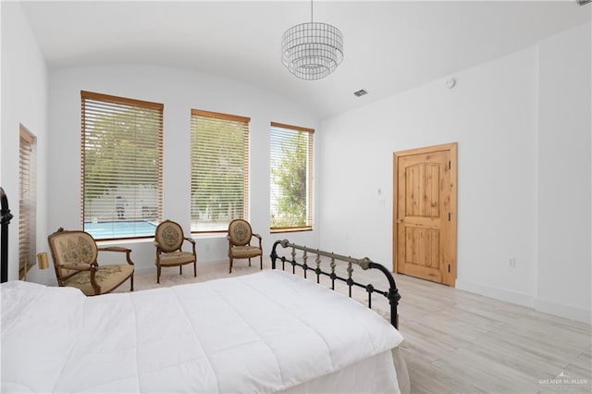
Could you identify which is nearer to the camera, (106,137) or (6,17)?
(6,17)

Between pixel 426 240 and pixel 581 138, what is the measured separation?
2244 millimetres

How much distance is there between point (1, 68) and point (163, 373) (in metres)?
2.70

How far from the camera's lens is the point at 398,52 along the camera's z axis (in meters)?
4.28

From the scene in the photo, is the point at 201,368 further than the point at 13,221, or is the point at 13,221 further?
the point at 13,221

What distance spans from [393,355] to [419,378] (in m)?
0.64

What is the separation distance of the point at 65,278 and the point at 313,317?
283cm

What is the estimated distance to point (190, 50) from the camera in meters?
4.64

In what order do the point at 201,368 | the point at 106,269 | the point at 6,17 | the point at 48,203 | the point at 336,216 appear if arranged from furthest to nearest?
the point at 336,216, the point at 48,203, the point at 106,269, the point at 6,17, the point at 201,368

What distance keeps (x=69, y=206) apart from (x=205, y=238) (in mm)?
2032

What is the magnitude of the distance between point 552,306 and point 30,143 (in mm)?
6143

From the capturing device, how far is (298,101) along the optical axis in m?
6.43

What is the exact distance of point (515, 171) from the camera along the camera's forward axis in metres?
3.84

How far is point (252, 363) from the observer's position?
4.21 feet

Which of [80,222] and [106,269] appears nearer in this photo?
[106,269]

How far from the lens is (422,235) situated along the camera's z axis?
4914 millimetres

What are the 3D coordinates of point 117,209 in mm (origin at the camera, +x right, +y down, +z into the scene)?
(-2770, 194, 4879)

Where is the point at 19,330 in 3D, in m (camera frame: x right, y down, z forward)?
(-1.15, 0.56, 1.31)

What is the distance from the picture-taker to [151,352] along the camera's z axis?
52.9 inches

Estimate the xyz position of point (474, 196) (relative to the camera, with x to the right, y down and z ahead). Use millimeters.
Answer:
(2415, -6, 4254)

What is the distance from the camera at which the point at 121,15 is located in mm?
3588

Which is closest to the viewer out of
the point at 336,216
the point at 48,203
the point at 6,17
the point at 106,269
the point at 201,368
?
the point at 201,368

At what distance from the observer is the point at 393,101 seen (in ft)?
17.6
